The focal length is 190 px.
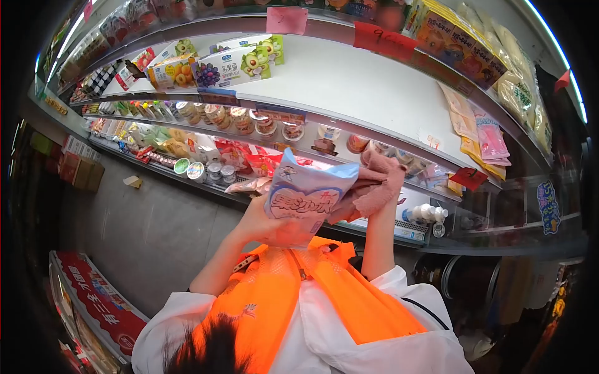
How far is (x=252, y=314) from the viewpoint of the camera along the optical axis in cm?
19.1

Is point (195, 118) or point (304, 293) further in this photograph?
point (195, 118)

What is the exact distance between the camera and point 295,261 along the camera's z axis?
37.0cm

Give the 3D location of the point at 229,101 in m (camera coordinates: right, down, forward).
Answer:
(-0.230, -0.270, 0.535)

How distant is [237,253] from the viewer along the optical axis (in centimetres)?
33.8

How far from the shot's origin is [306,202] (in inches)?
12.87

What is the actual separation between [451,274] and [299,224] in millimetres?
1181

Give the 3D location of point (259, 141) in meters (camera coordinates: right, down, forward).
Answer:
(-0.183, -0.194, 0.807)

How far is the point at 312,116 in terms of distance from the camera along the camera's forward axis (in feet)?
1.714

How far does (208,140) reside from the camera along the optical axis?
1.089 m

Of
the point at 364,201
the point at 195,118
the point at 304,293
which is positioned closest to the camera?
the point at 304,293

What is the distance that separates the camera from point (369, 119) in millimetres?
509

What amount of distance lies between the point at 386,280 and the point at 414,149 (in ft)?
1.346

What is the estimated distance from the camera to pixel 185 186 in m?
1.278

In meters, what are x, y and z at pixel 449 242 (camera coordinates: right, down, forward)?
(0.938, 0.357, 0.917)

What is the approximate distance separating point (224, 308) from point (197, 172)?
91.4 cm

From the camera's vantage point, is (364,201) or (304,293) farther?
(364,201)

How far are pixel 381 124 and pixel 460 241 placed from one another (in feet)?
3.260

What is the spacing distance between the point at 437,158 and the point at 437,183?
0.342m

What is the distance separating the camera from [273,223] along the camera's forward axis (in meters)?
0.336

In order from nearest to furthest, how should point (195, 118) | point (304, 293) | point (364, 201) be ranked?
point (304, 293) < point (364, 201) < point (195, 118)

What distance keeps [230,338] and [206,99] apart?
25.72 inches
